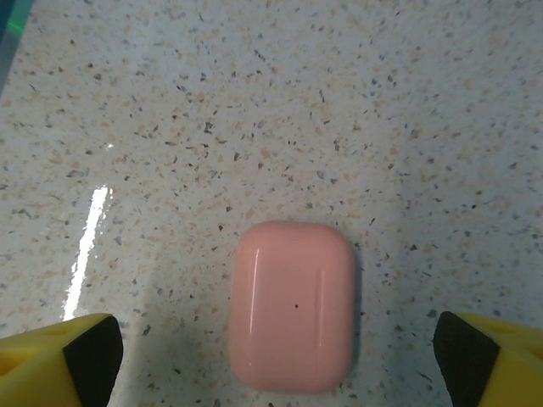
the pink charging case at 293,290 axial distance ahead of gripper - 2.0 cm
